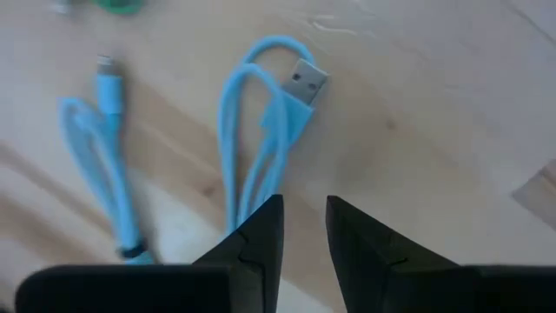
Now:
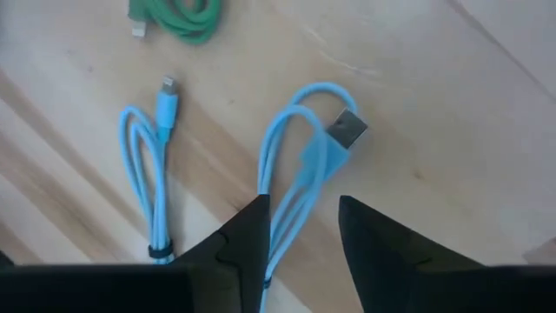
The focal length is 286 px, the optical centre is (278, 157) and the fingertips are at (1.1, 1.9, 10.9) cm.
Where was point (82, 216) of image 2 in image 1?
[47, 229]
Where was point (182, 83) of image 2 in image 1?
[123, 61]
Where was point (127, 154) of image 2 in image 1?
[75, 150]
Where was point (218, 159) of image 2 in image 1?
[175, 141]
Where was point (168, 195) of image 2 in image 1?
[130, 189]
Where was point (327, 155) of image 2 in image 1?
[288, 115]
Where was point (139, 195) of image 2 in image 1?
[97, 193]
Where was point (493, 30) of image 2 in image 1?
out of view
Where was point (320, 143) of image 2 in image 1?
[277, 103]
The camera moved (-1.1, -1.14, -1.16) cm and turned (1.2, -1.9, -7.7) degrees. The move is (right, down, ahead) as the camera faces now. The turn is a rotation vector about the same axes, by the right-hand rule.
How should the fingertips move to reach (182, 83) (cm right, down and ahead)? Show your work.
In image 1: (123, 61)
Lens distortion: small
Corrected for the turn = (123, 61) rotated by (-1.2, 1.9, 7.7) degrees = (150, 50)
Parallax in y = 50 - 83 = -33 px
Pixels from centre = 50 - 157 = -107 px
Depth = (focal length * move down - pixels from centre * move ahead) / parallax = (286 * (-1.14) - (-107) * (-1.16)) / (-33) = (-326.04 - 124.12) / (-33) = -450.16 / (-33) = 13.6 cm
Right of the camera = (x - centre x) * depth / focal length = (182 - 278) * 13.6 / 286 = -4.6 cm
Down from the camera = (y - centre y) * depth / focal length = (83 - 157) * 13.6 / 286 = -3.5 cm
From the fingertips = (right, down, depth) - fingertips = (-4.6, -3.5, 13.6) - (1.1, 1.9, 10.9) = (-5.7, -5.4, 2.7) cm
Between the fingers? no
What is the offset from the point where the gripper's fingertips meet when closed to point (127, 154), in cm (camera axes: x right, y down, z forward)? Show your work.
In image 1: (75, 150)
Lens distortion: small
Corrected for the turn = (75, 150) rotated by (-1.2, 1.9, 7.7) degrees = (91, 130)
Parallax in x = 91 - 127 = -36 px
Pixels from centre = 91 - 278 = -187 px
Depth = (focal length * move right - pixels from centre * move ahead) / parallax = (286 * (-1.1) - (-187) * (-1.16)) / (-36) = (-314.6 - 216.92) / (-36) = -531.52 / (-36) = 14.8 cm
Right of the camera = (x - centre x) * depth / focal length = (127 - 278) * 14.8 / 286 = -7.8 cm
Down from the camera = (y - centre y) * depth / focal length = (154 - 157) * 14.8 / 286 = -0.2 cm
From the fingertips = (right, down, depth) - fingertips = (-7.8, -0.2, 14.8) - (1.1, 1.9, 10.9) = (-8.9, -2.1, 3.9) cm
Between the fingers? no
